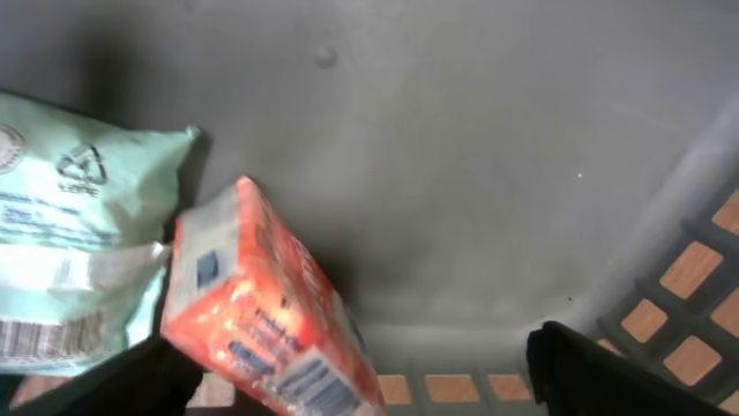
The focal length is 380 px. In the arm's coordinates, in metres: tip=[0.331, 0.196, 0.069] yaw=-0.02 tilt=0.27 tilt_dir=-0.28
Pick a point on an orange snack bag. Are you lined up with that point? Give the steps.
Orange snack bag: at (260, 322)
Spot straight below the gripper: (332, 232)
Offset right in the image: about -0.025 m
Offset up in the image: about 0.012 m (measured in the arm's xy plane; from this camera angle, the point appears below the landing spot)
Image right, in the arm's axes = (cos(yaw), sin(yaw)) = (cos(-0.02), sin(-0.02)) = (1.000, -0.020)
Image up, in the arm's axes = (-sin(yaw), cos(yaw)) = (0.020, 1.000)
Move = offset right * image right + offset up * image up = -0.025 * (1.000, -0.020) + 0.012 * (0.020, 1.000) = (-0.025, 0.013) m
New position = tip + move = (0.331, 0.196) + (-0.025, 0.013) = (0.306, 0.209) m
Distance to move = sqrt((-0.025)^2 + 0.013^2) = 0.028 m
Lined up (within 0.02 m)? 0.028 >= 0.02, so no
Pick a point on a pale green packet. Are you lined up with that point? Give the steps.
Pale green packet: at (88, 172)
Spot straight below the gripper: (332, 232)
Offset right in the image: about -0.060 m
Offset up in the image: about 0.040 m
Image right, in the arm's axes = (cos(yaw), sin(yaw)) = (cos(-0.02), sin(-0.02)) = (1.000, -0.020)
Image up, in the arm's axes = (-sin(yaw), cos(yaw)) = (0.020, 1.000)
Move = offset right * image right + offset up * image up = -0.060 * (1.000, -0.020) + 0.040 * (0.020, 1.000) = (-0.059, 0.041) m
New position = tip + move = (0.331, 0.196) + (-0.059, 0.041) = (0.272, 0.237) m
Distance to move = sqrt((-0.059)^2 + 0.041^2) = 0.072 m
Lined up (within 0.02 m)? 0.072 >= 0.02, so no
